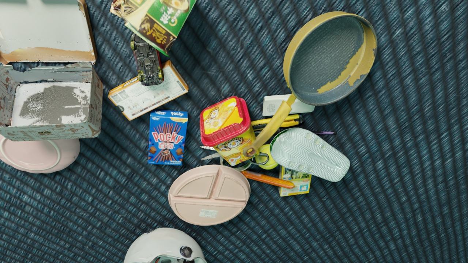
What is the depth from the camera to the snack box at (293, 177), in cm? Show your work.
Edge pixels: (279, 178), (311, 178)
Physical size across the view ≈ 9.1 cm
Size in the image = 311 - 279 = 32 px
Focal length ≈ 340 px
Depth = focal length * physical size / size in the image = 340 * 9.1 / 32 = 96.7 cm
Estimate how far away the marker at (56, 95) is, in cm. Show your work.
Edge pixels: (29, 96), (88, 100)
Physical size across the view ≈ 12.3 cm
Size in the image = sqrt((88 - 29)^2 + (100 - 96)^2) = 59 px
Depth = focal length * physical size / size in the image = 340 * 12.3 / 59 = 70.9 cm
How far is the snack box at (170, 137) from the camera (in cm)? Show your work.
Edge pixels: (167, 110), (168, 165)
Physical size across the view ≈ 13.1 cm
Size in the image = sqrt((168 - 167)^2 + (165 - 110)^2) = 55 px
Depth = focal length * physical size / size in the image = 340 * 13.1 / 55 = 81.0 cm
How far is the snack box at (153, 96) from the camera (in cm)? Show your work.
Edge pixels: (116, 105), (180, 74)
Physical size across the view ≈ 15.2 cm
Size in the image = sqrt((180 - 116)^2 + (105 - 74)^2) = 71 px
Depth = focal length * physical size / size in the image = 340 * 15.2 / 71 = 72.8 cm
